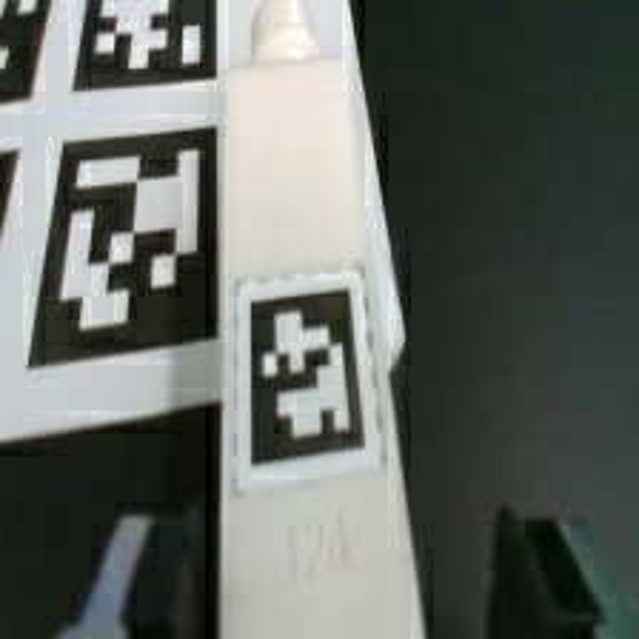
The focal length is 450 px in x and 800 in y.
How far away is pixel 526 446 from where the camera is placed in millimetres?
112

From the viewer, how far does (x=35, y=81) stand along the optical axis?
0.15 m

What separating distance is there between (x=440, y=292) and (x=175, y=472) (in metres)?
0.08

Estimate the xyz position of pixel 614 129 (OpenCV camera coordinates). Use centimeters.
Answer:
(9.8, -3.5, 15.3)

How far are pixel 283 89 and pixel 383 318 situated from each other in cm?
4.2

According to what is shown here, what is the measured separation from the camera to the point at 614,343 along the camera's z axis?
0.12m

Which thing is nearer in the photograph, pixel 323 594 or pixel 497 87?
pixel 323 594

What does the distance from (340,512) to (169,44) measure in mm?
129

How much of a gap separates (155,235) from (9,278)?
40 millimetres

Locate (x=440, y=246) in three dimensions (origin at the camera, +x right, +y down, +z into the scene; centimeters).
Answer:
(3.5, -1.1, 13.4)

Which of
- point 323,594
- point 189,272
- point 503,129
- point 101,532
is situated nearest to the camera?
point 323,594

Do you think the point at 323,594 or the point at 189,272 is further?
the point at 189,272

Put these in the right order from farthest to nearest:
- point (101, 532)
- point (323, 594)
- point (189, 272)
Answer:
point (189, 272)
point (101, 532)
point (323, 594)

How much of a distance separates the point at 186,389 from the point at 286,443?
1.88 inches

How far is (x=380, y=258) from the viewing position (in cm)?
12.9

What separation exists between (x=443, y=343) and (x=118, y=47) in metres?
0.13

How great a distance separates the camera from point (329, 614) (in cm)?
6.8

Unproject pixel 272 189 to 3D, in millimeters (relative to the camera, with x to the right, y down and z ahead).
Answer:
(-11, -15, 98)

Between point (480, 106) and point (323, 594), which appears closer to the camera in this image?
point (323, 594)

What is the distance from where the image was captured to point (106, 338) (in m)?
0.12

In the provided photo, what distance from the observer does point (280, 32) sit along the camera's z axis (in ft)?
0.40

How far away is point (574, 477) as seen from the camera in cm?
10.9

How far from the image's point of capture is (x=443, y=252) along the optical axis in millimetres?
133
